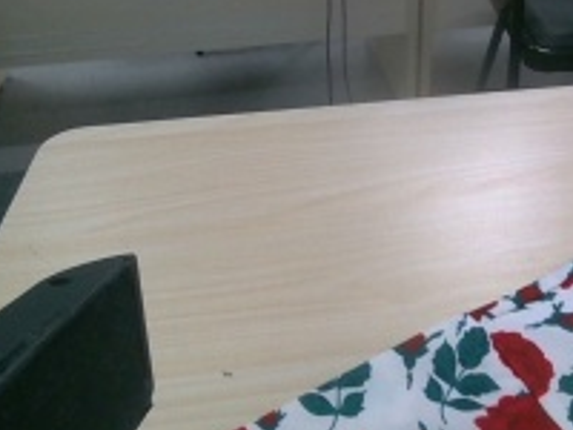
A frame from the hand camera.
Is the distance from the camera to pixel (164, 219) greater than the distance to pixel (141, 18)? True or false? False
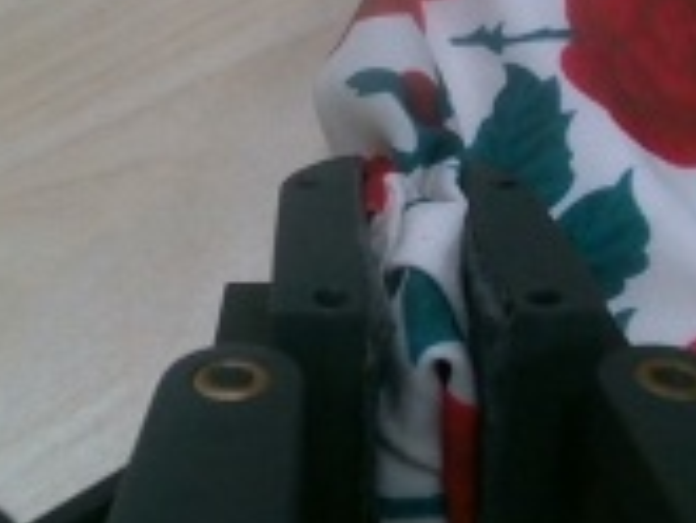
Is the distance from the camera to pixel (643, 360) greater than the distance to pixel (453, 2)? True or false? False
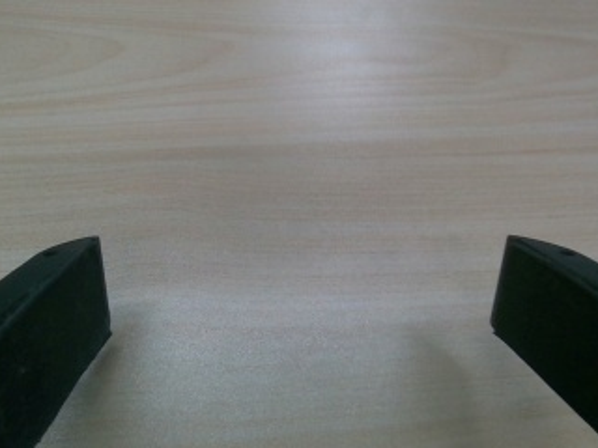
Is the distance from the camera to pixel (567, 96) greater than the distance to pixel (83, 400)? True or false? True
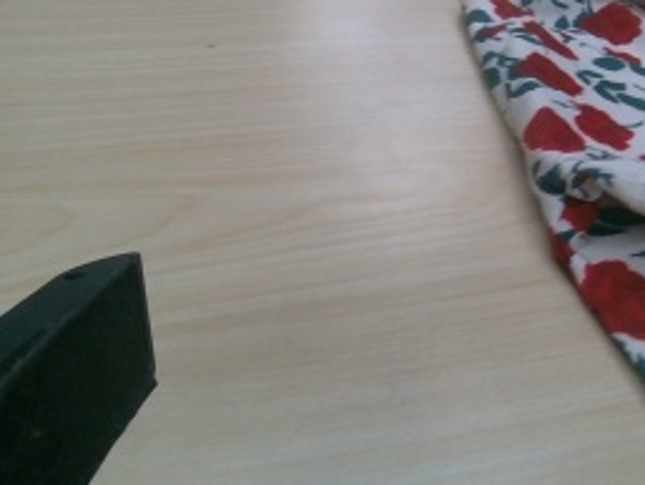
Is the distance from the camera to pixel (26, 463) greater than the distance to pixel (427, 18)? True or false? False
